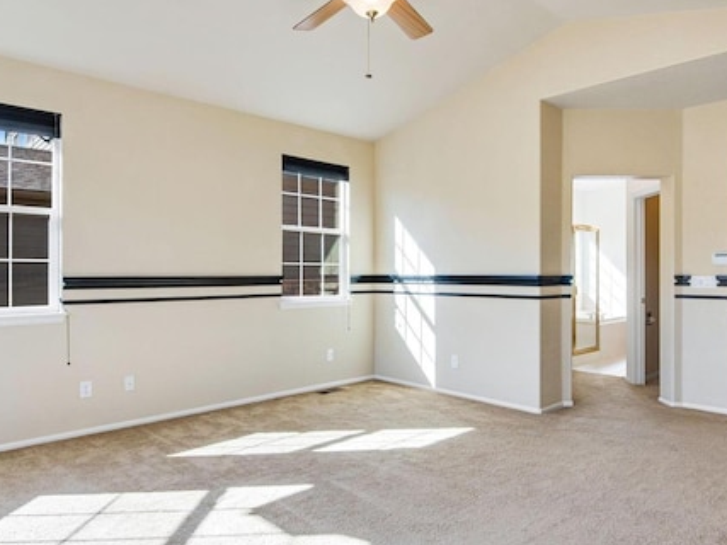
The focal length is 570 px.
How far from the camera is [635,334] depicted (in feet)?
18.5

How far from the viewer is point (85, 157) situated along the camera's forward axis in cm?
422

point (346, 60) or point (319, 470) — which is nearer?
point (319, 470)

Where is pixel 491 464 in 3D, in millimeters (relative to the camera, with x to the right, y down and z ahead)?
(787, 1171, 3397)

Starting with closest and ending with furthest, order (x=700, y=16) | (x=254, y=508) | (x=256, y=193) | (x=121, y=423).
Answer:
(x=254, y=508), (x=700, y=16), (x=121, y=423), (x=256, y=193)

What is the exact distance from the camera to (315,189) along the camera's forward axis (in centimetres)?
574

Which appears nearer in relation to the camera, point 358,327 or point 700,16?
point 700,16

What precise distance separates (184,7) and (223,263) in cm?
205

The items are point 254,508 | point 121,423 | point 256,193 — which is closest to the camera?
point 254,508

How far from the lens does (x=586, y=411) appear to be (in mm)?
4587

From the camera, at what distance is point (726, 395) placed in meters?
4.39

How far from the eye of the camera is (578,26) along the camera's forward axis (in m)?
4.28

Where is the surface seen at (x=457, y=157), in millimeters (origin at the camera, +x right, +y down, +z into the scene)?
(891, -1078, 5254)

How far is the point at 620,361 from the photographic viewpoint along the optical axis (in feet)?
23.1

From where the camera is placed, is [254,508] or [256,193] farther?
[256,193]

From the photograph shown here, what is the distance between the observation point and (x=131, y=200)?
4421mm

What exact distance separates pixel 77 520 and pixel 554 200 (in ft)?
13.1

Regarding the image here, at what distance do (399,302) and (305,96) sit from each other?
222cm

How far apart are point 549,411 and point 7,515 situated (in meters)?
3.68

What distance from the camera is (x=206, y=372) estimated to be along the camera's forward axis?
4837 millimetres

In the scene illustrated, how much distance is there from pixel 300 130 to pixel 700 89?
11.3 feet

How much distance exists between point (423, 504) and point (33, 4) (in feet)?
11.6

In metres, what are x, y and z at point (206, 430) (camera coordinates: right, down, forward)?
(-1.14, 1.16, 4.28)
